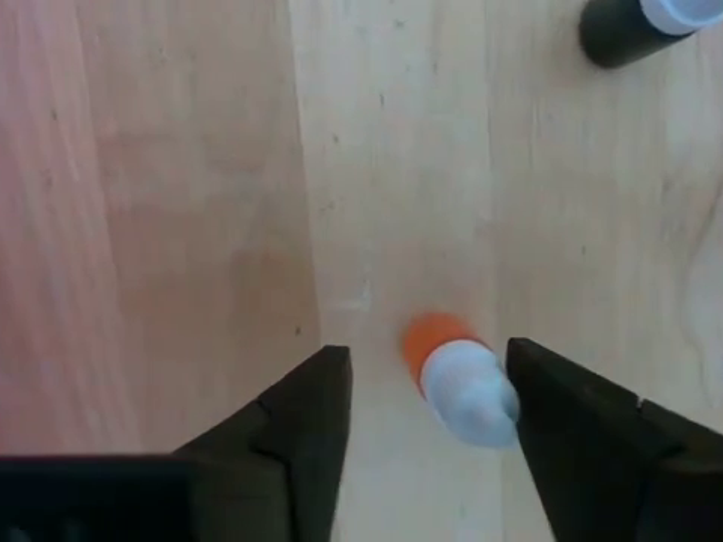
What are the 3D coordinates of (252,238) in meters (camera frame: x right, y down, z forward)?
(-0.027, -0.008, 0.124)

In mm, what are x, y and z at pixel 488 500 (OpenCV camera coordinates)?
(37, 66, 139)

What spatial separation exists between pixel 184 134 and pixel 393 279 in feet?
0.21

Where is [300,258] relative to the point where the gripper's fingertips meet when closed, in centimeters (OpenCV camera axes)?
(-3.0, -2.2, 1.7)

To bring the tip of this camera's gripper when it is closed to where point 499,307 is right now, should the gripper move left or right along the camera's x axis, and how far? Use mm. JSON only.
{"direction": "right", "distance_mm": 23}

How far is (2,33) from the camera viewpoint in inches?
4.47

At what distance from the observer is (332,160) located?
0.12 meters

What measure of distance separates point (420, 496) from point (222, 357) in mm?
68

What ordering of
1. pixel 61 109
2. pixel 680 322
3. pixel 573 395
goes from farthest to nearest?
pixel 680 322
pixel 61 109
pixel 573 395

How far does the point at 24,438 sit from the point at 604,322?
0.513 ft

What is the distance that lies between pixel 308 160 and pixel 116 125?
0.05 metres

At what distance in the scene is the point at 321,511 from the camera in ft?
0.25

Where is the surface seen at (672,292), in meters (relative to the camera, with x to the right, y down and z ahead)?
(0.089, 0.006, 0.136)

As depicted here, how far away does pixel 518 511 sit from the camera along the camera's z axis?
0.461ft

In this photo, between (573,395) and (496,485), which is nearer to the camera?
(573,395)

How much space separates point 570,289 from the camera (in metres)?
0.13

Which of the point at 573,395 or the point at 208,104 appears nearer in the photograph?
the point at 573,395

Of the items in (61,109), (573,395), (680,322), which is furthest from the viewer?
(680,322)

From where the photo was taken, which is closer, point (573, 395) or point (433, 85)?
point (573, 395)

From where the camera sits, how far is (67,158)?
4.65 inches

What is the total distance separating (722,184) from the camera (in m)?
0.13

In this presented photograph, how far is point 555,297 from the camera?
5.23 inches

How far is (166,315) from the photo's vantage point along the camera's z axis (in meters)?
0.12

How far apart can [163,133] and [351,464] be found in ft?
0.32

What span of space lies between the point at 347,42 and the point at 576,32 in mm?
59

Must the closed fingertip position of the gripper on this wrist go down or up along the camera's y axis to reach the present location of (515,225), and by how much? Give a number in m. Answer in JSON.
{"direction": "up", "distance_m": 0.031}

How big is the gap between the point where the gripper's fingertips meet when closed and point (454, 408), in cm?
2.5
